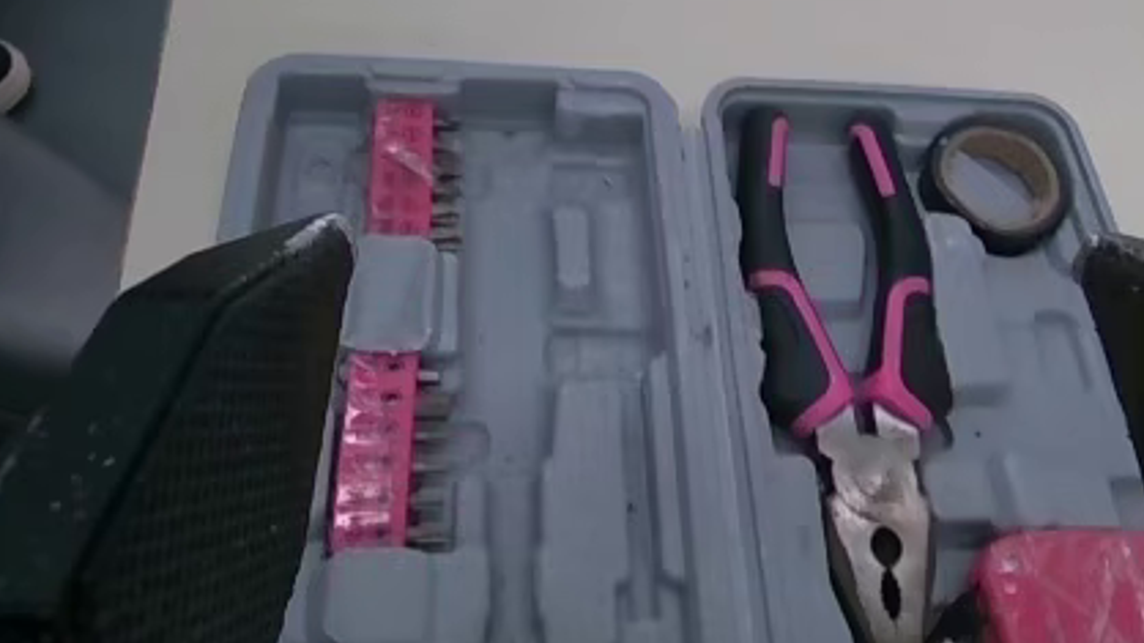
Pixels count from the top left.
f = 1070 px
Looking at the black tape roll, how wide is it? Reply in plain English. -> The black tape roll is roughly 4.2 centimetres across.
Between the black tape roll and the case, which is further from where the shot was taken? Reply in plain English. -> Of the case and the black tape roll, the more remote from the camera is the black tape roll.
